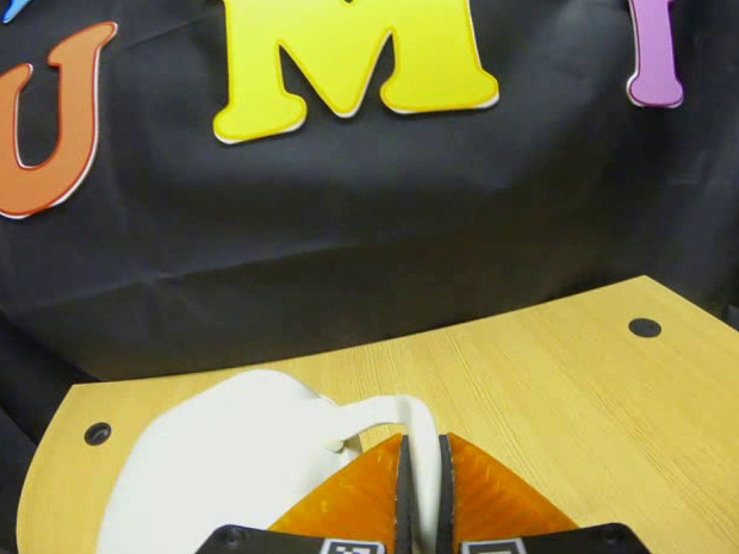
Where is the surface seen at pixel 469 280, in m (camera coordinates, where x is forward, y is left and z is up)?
(0.527, -0.141, -0.006)

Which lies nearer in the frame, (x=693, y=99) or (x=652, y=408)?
(x=652, y=408)

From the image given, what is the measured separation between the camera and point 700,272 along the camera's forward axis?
607mm

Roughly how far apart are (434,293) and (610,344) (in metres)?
0.274

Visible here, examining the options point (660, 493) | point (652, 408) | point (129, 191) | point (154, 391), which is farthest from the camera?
point (154, 391)

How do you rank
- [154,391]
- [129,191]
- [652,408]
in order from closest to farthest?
[652,408] → [129,191] → [154,391]

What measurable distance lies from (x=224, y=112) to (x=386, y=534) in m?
0.456

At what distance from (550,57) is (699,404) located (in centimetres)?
55.8

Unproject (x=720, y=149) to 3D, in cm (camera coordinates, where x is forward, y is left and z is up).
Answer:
(47.2, -67.9, 30.0)

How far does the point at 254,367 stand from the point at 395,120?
427 millimetres

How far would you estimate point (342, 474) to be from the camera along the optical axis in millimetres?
108

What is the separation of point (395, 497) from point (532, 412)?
36.3 centimetres

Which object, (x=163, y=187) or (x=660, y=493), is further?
(x=163, y=187)

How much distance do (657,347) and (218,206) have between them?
0.631 metres

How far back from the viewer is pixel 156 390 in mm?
500

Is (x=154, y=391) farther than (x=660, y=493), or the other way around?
(x=154, y=391)

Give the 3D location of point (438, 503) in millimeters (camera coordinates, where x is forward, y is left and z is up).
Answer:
(94, -17, -77)

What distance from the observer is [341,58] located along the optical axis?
1.222 feet

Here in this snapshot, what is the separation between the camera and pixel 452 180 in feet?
1.479

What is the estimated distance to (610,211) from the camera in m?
0.507

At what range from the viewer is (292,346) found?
533 millimetres

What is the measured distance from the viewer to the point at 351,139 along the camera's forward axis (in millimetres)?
417

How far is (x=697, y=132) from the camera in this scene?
454 mm
